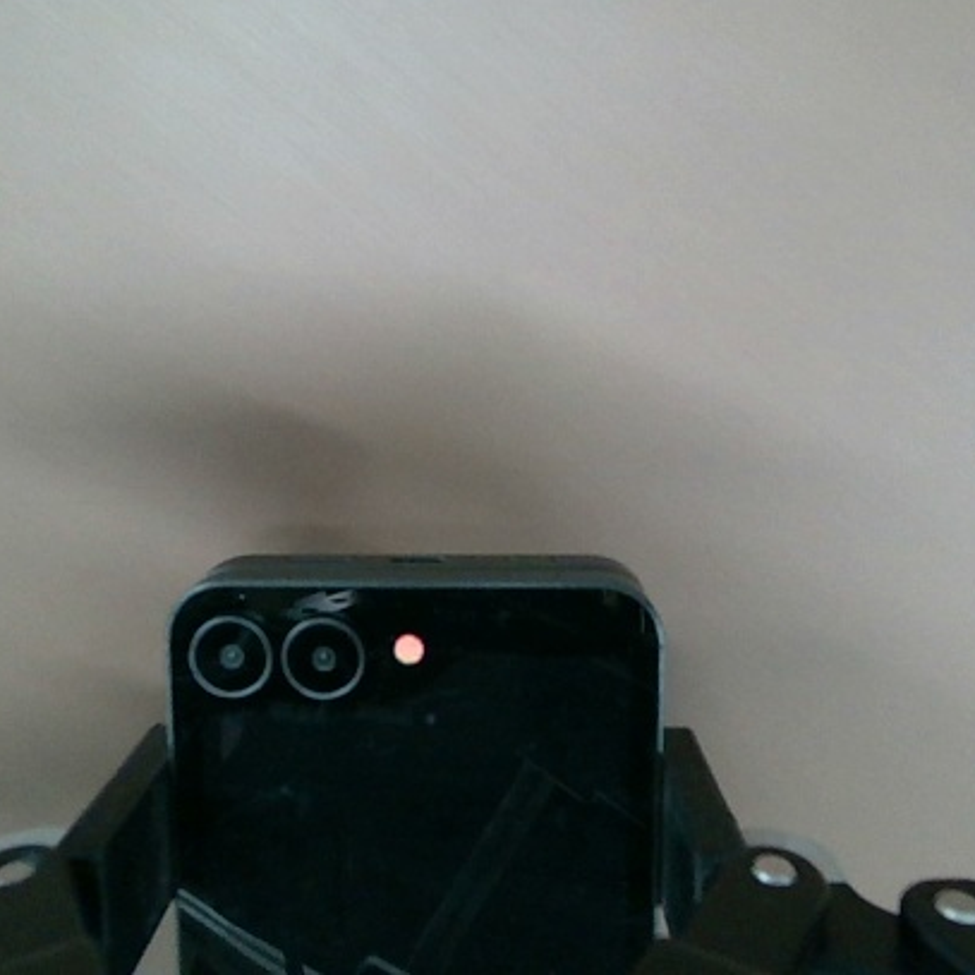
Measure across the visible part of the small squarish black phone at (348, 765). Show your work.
Physical size ≈ 6.9 cm
Opposite edges: (173, 765), (657, 765)
Apparent size = 657 - 173 = 484 px
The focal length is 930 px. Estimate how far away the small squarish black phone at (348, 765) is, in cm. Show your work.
Distance = focal length × physical size / apparent size = 930 × 6.9 / 484 = 13.3 cm
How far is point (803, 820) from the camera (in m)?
0.21
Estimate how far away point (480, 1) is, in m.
0.18
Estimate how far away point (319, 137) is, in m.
0.18
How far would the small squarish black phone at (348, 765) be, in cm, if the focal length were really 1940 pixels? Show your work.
Distance = focal length × physical size / apparent size = 1940 × 6.9 / 484 = 27.7 cm
